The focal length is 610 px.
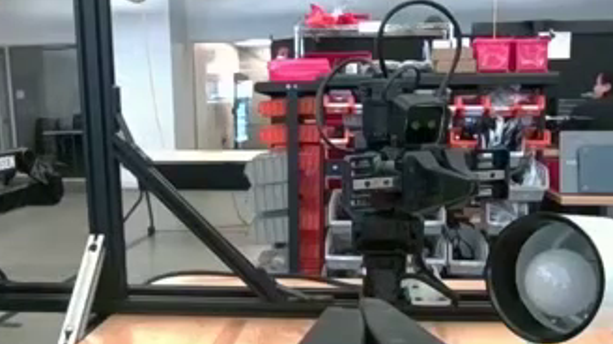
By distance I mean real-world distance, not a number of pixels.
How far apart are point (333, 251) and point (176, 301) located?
5.778ft

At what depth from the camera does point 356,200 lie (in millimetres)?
599

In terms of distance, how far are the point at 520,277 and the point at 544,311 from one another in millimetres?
37

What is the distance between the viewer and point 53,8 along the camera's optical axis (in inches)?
191.35

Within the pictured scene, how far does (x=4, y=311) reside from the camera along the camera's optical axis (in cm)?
81.9

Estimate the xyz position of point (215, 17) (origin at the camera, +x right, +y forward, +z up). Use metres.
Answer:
(-0.738, 5.049, 1.246)

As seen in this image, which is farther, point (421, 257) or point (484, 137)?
point (484, 137)

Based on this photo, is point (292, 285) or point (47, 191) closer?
point (292, 285)

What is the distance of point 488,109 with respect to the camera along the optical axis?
7.360 ft

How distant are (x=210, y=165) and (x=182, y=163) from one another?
19.6 centimetres

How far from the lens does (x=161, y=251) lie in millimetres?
3329

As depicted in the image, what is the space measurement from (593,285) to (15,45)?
5177 mm

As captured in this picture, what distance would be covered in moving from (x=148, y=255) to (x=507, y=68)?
209.4 cm

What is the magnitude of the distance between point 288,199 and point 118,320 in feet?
6.38

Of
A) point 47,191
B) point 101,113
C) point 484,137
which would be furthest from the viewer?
point 484,137

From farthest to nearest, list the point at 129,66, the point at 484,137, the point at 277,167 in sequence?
the point at 129,66
the point at 277,167
the point at 484,137

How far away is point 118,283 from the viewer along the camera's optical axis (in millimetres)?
778

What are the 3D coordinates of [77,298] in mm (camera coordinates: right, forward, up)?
(-274, 713, -151)

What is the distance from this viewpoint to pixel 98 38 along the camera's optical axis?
29.24 inches

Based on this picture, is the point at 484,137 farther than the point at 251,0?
No

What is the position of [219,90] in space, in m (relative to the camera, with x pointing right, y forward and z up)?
(-0.707, 5.007, 0.653)

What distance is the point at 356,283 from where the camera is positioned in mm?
857

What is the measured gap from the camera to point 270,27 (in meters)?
5.04
